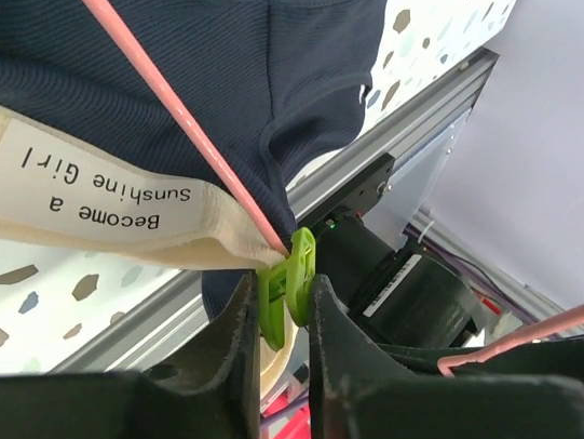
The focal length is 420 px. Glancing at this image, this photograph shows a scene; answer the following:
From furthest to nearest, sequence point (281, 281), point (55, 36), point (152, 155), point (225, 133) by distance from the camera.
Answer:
point (225, 133) → point (152, 155) → point (281, 281) → point (55, 36)

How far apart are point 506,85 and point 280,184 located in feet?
1.264

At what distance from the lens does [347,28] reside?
0.210m

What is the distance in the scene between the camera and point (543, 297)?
613mm

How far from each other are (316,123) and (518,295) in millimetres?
525

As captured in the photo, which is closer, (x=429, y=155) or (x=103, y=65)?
(x=103, y=65)

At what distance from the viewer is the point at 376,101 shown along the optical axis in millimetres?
310

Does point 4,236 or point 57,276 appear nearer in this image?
point 4,236

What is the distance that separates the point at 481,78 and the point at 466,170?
0.488 feet

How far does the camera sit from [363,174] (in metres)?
0.374

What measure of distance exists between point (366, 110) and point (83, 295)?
0.218m

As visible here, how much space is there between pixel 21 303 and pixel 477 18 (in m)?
0.392

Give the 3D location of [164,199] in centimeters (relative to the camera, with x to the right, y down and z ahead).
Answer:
(-4.4, -0.7, 15.0)

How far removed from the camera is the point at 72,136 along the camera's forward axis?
0.138 metres

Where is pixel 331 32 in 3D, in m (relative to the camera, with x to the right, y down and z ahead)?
(0.020, -0.092, 0.204)

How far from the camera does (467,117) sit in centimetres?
52.9

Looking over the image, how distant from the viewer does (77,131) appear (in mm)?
139

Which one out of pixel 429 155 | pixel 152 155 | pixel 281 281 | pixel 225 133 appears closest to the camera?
pixel 281 281

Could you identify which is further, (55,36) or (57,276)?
(57,276)

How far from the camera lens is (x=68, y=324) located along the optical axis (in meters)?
0.208

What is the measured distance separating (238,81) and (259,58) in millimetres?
14

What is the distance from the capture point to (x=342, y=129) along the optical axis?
26.8 cm

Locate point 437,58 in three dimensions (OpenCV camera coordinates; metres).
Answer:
(0.124, -0.137, 0.347)
